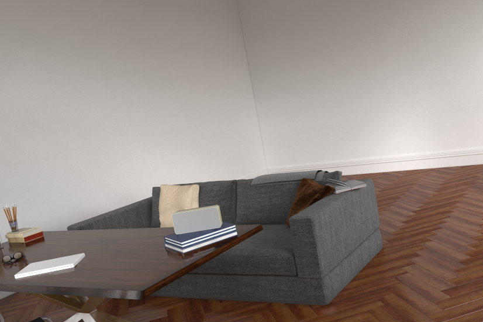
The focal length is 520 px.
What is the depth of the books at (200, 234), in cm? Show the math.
Edge pixels: (165, 242), (235, 226)
True size ≈ 41.9 cm
Size in pixels = √((235 - 165)² + (242 - 226)²) = 72 px
Depth = focal length × true size / size in pixels = 520 × 41.9 / 72 = 302.6 cm
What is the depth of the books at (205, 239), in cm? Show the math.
Edge pixels: (164, 245), (237, 234)
True size ≈ 42.8 cm
Size in pixels = √((237 - 164)² + (245 - 234)²) = 74 px
Depth = focal length × true size / size in pixels = 520 × 42.8 / 74 = 300.8 cm
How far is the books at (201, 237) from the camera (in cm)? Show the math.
Edge pixels: (164, 242), (236, 231)
True size ≈ 42.4 cm
Size in pixels = √((236 - 164)² + (242 - 231)²) = 73 px
Depth = focal length × true size / size in pixels = 520 × 42.4 / 73 = 302.0 cm
